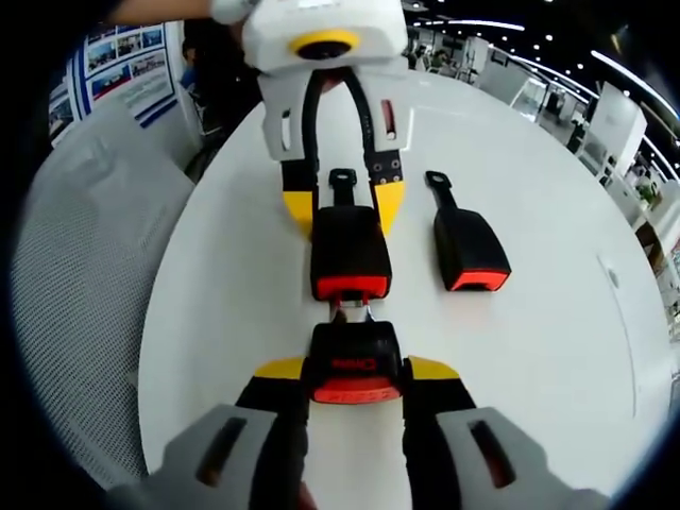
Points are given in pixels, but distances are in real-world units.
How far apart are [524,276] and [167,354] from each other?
314 mm

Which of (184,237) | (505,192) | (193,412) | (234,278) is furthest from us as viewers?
(505,192)

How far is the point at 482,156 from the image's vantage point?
0.954 feet

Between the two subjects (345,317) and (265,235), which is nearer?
(345,317)

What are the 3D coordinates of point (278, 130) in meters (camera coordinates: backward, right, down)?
(-0.119, -0.043, -0.081)

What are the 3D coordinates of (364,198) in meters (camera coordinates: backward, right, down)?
(-0.215, 0.017, -0.060)

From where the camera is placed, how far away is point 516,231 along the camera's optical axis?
0.196 metres

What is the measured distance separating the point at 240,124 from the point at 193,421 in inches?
18.91

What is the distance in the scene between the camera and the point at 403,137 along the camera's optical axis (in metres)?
0.125

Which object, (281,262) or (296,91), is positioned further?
(281,262)

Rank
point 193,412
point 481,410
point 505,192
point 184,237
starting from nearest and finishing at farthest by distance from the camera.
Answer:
point 481,410 → point 193,412 → point 184,237 → point 505,192

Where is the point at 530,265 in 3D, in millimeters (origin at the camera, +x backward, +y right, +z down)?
(-171, 183, 6)

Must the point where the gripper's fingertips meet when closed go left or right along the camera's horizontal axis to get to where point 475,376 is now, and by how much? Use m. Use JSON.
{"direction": "right", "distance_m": 0.082}

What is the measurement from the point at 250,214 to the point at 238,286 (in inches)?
3.15

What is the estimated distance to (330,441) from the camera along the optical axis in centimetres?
9.9

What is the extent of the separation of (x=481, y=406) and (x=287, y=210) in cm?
22.8

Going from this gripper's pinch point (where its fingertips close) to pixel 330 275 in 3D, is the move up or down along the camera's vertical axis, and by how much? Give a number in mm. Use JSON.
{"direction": "up", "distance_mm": 53}

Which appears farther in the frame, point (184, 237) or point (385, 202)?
point (184, 237)

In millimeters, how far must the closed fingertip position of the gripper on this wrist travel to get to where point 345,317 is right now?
29

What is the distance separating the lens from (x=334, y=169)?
23.8 cm

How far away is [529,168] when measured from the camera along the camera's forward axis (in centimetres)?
29.5

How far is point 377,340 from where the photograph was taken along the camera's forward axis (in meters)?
0.114

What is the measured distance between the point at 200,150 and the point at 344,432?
2.558 m

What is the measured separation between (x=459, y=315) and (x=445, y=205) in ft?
0.358

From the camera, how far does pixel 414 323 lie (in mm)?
143

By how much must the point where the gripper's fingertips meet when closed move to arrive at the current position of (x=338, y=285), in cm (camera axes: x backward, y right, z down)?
(-0.7, -1.0, -4.7)

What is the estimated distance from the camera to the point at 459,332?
13.8 cm
